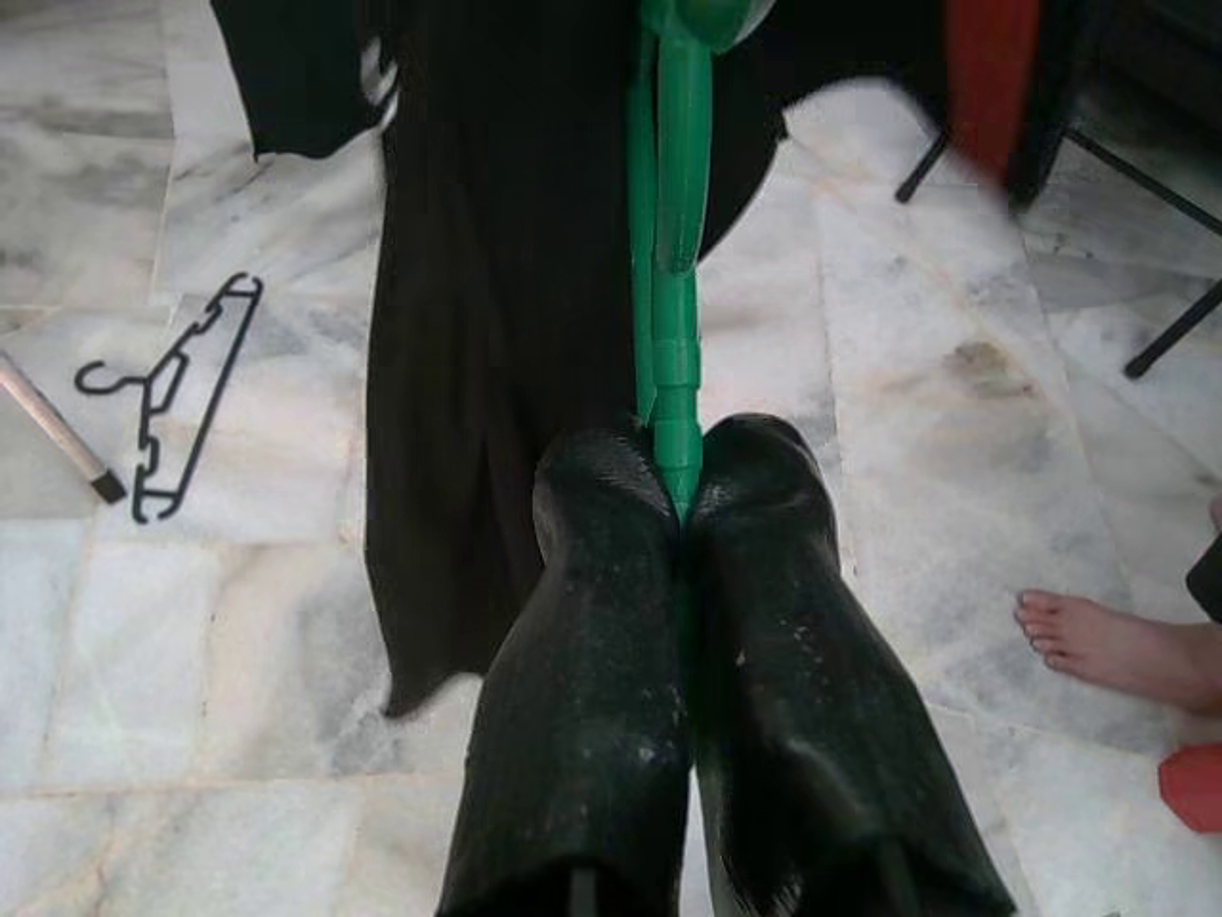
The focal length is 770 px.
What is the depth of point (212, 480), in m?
0.855
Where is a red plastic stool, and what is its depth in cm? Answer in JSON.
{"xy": [1190, 774], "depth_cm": 74.8}
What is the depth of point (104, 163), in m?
1.094
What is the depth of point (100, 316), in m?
0.956
